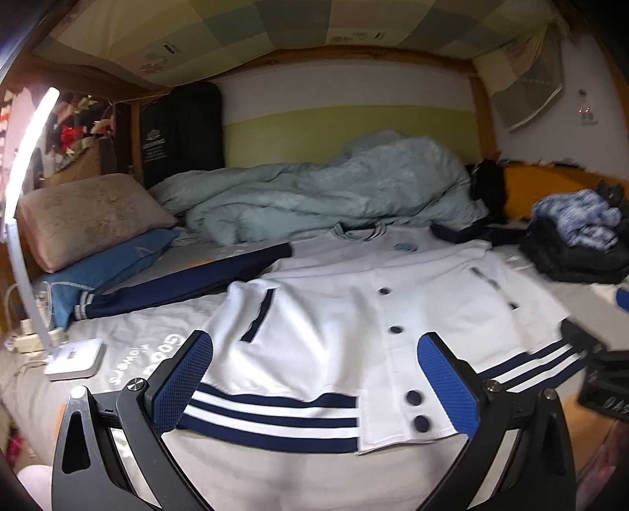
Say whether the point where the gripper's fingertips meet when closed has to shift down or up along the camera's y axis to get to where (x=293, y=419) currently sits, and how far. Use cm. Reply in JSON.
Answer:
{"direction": "down", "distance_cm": 10.6}

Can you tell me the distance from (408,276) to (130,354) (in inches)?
19.43

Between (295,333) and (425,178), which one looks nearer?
(295,333)

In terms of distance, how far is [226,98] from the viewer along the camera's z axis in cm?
99.6

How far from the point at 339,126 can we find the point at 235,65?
63.2 centimetres

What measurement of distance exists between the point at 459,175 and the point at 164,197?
121.6 cm

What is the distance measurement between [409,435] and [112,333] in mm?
477

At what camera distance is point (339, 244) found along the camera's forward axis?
685 millimetres

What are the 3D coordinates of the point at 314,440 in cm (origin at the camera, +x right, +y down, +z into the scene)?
(0.1, 15.1, 16.4)

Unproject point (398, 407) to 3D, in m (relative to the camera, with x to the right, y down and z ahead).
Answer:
(0.077, 0.130, 0.180)

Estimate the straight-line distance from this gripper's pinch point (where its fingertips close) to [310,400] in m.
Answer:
0.119

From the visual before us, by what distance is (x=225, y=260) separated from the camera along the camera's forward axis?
0.608m

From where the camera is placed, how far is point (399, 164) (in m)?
0.793

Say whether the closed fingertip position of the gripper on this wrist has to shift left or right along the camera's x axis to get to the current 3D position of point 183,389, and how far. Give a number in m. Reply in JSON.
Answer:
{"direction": "left", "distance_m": 0.050}

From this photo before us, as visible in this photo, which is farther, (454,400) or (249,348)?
(249,348)

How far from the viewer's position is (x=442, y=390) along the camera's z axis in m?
0.077

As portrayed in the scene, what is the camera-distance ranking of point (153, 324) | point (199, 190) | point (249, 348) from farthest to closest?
1. point (199, 190)
2. point (153, 324)
3. point (249, 348)

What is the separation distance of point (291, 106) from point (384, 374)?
1221 millimetres

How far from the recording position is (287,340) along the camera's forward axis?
1.000 ft

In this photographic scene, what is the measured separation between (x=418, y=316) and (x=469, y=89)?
150.9 centimetres

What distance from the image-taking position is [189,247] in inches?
33.91

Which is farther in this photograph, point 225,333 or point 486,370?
point 225,333

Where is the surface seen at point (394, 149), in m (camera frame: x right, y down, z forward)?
(0.303, -0.421, 0.796)

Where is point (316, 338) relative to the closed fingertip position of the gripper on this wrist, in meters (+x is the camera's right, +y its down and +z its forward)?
(0.004, 0.060, 0.161)

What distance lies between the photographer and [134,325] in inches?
13.71

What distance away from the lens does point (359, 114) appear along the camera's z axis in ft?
3.411

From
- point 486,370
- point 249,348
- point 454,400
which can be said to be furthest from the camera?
point 249,348
